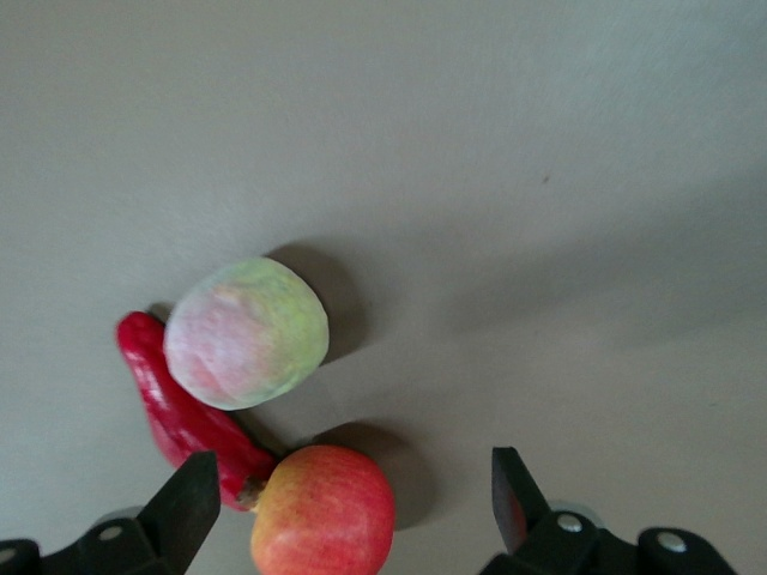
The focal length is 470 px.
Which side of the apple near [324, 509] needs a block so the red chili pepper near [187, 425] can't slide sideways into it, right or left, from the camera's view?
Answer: left
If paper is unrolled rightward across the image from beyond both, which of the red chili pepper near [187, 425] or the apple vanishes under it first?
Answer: the red chili pepper
